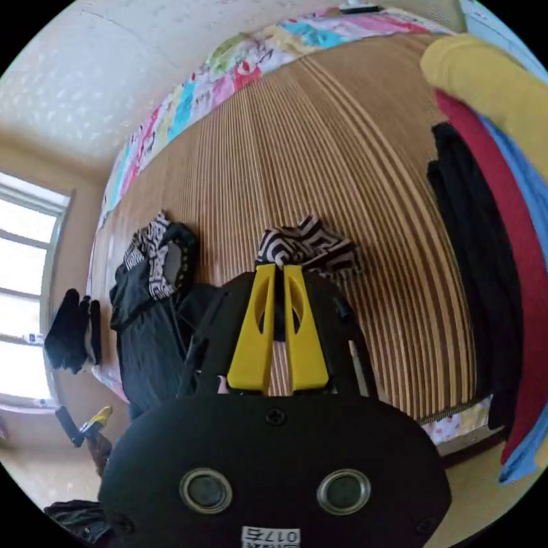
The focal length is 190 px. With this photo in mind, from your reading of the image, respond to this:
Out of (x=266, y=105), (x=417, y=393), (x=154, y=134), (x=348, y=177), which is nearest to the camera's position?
(x=417, y=393)

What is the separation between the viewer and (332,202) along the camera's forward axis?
22.0 centimetres

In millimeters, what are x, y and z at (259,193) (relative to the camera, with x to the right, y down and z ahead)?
(-23, -125, 277)

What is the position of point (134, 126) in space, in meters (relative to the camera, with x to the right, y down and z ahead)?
(-1.001, -1.048, 0.869)

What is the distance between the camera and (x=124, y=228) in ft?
1.846

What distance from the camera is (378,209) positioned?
192 millimetres

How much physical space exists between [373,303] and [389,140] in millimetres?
220

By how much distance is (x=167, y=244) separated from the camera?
32.6 centimetres

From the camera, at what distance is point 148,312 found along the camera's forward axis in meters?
0.353

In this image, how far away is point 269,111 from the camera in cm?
30.3

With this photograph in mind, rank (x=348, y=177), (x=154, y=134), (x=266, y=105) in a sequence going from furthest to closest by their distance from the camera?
(x=154, y=134)
(x=266, y=105)
(x=348, y=177)

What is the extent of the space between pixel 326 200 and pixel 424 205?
0.122 metres

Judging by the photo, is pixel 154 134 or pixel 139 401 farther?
pixel 154 134

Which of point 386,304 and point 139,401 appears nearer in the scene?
point 386,304

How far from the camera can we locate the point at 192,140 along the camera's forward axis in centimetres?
42.5

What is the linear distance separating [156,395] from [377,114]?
2.172 ft

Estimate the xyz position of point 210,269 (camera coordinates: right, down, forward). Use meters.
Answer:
(-0.106, -0.008, 0.302)

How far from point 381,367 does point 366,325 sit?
50 mm

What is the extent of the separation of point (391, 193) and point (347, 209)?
0.190 ft

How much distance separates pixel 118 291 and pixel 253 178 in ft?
1.603

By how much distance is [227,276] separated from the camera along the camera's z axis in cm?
28.1

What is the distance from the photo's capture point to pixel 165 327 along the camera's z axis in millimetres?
316

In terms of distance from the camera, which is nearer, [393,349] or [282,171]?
[393,349]
